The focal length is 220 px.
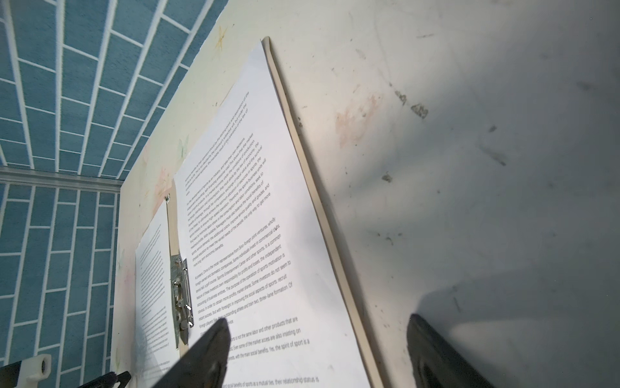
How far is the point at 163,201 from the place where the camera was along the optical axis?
0.349 meters

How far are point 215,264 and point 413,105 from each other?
0.209 metres

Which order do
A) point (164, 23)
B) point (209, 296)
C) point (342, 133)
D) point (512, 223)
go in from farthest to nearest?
1. point (164, 23)
2. point (209, 296)
3. point (342, 133)
4. point (512, 223)

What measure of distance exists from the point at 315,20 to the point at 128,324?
2.002 ft

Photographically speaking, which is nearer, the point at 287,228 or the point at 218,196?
the point at 287,228

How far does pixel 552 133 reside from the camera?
72mm

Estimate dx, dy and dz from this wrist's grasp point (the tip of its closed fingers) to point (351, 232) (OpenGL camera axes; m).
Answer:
(0.021, 0.035, -0.025)

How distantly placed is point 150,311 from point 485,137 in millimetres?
465

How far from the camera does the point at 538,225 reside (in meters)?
0.073

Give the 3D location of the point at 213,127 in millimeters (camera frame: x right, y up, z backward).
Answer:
(-117, 81, -251)

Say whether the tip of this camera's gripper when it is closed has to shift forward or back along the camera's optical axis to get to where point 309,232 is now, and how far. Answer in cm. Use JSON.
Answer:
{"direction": "forward", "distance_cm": 4.5}

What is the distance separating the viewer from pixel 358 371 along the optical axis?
0.109m

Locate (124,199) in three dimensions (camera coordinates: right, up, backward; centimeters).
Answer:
(-53.8, 0.8, -61.3)

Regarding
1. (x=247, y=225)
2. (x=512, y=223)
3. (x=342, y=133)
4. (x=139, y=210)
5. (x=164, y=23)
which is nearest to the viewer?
(x=512, y=223)

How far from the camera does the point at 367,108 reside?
120 mm

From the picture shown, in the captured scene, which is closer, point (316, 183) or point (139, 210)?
point (316, 183)

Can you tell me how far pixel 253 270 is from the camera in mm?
174

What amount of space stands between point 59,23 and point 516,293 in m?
0.507

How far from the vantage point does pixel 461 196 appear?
0.287ft

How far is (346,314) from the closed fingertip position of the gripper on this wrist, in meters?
0.029

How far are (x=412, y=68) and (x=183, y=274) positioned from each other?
0.296 metres

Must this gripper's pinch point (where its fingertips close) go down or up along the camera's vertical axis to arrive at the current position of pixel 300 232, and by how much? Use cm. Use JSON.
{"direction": "up", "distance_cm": 3.2}

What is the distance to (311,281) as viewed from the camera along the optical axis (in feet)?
0.441

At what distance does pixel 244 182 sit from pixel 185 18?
266 mm

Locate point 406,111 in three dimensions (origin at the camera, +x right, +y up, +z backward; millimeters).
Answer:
(45, 41, -105)

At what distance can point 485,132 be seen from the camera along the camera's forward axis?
84 mm

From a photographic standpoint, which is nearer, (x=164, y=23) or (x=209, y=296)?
(x=209, y=296)
